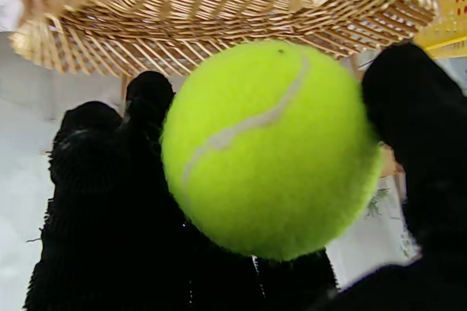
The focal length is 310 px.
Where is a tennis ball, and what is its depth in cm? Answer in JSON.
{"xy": [271, 159], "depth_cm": 7.5}
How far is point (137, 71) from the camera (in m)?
0.329
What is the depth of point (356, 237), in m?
0.861
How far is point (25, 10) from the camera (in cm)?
16.3
